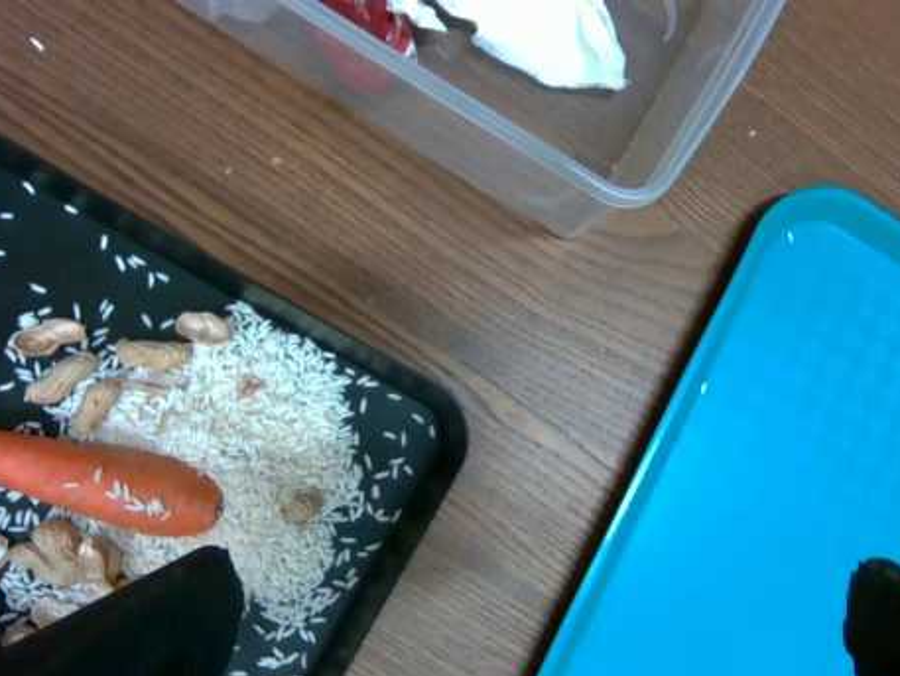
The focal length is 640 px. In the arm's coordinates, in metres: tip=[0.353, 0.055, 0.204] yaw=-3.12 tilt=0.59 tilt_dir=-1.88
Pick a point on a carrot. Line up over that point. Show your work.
Carrot: pixel (73, 473)
Going straight down, the gripper lands at: (448, 469)
Error right in the picture ≈ -0.148 m
Error up in the picture ≈ 0.000 m
Picture right, in the arm's axes = (cos(yaw), sin(yaw)) = (cos(-3.12), sin(-3.12)) = (-1.000, -0.022)
Picture up, in the arm's axes = (-sin(yaw), cos(yaw)) = (0.022, -1.000)
Move = error right · picture right + error up · picture up = -0.148 · (-1.000, -0.022) + 0.000 · (0.022, -1.000) = (0.148, 0.003) m
Target = tip + move = (0.353, 0.055) + (0.148, 0.003) = (0.501, 0.058) m
Length of the move = √(0.148² + 0.003²) = 0.148 m
Lined up before moving (within 0.02 m)? 0.148 ≥ 0.02, so no
